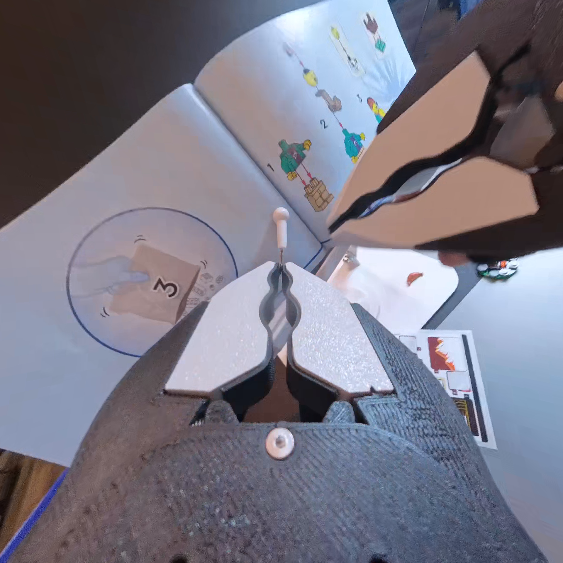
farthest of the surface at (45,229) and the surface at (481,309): the surface at (481,309)
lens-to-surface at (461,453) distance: 0.052 meters
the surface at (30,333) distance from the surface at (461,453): 0.183 meters
